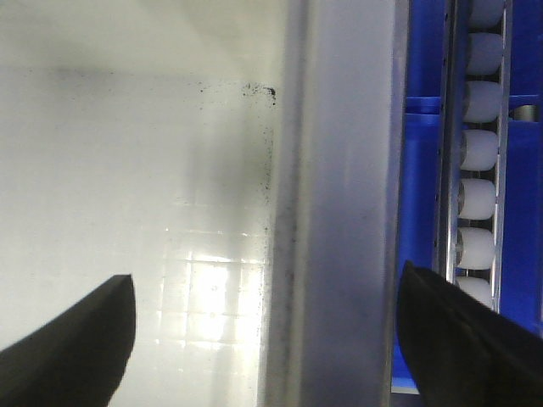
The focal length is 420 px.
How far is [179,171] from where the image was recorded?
295 mm

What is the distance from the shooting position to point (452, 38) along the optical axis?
1.091 feet

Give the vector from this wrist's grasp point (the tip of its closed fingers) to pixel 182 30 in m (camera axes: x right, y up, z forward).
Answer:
(-0.048, 0.114, 0.106)

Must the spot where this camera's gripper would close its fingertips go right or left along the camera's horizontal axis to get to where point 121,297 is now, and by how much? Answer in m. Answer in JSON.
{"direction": "left", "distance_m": 0.042}

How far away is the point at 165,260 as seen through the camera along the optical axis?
29.8cm

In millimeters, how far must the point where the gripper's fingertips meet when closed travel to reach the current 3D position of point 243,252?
184

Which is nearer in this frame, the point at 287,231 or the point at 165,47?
the point at 287,231

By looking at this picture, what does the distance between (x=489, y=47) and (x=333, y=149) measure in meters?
0.283

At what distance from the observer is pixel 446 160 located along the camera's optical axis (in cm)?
32.1

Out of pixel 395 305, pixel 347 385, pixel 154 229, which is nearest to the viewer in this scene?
pixel 347 385

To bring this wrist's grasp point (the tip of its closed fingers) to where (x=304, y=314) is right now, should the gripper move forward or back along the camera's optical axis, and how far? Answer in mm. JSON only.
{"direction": "back", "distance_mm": 28}

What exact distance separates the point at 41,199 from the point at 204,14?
7.39 inches

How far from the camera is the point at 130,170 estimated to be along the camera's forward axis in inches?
11.63

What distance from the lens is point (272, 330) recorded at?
9.5cm

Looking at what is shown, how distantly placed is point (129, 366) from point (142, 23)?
0.212 m

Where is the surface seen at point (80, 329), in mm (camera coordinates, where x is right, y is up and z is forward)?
(-43, -32, 95)

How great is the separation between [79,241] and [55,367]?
22.8 centimetres

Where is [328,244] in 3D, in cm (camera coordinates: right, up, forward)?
(1.2, -1.2, 9.3)

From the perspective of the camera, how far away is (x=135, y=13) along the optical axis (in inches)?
8.36

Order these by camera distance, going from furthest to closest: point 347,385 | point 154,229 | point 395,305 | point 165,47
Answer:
point 154,229 → point 165,47 → point 395,305 → point 347,385

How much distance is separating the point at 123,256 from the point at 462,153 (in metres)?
0.255

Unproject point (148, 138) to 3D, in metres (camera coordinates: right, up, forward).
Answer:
(-0.088, 0.035, 0.301)

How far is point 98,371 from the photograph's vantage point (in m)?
0.104

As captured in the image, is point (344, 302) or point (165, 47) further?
point (165, 47)

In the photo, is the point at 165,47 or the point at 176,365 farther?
the point at 176,365

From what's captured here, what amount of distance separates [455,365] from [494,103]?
0.858 ft

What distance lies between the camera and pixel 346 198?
9.3cm
